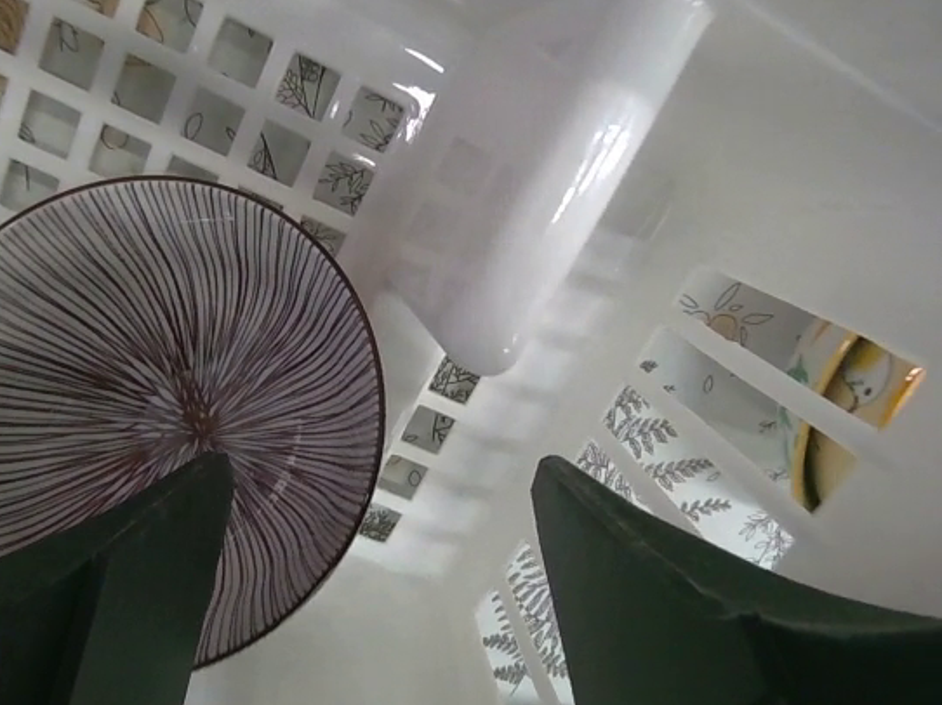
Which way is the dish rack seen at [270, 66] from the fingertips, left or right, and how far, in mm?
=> 30 mm to the left.
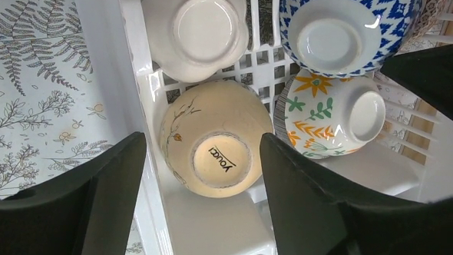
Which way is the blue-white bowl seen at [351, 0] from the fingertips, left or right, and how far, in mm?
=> 105 mm to the right.
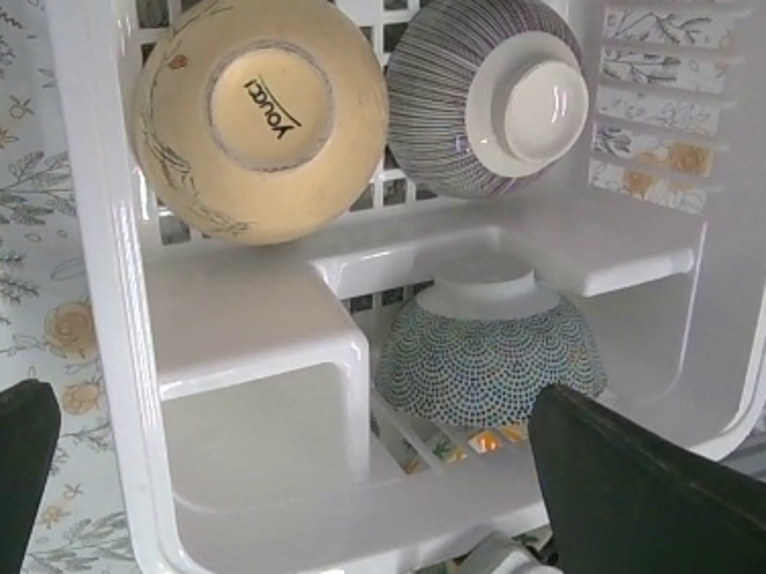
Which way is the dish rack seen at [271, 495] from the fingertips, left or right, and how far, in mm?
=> 13 mm to the left.
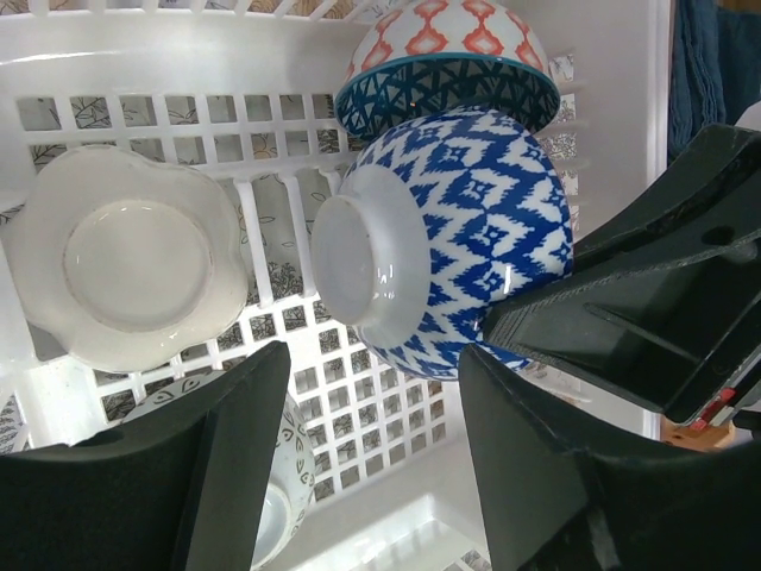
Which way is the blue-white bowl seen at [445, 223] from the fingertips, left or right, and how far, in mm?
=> 24 mm to the right.
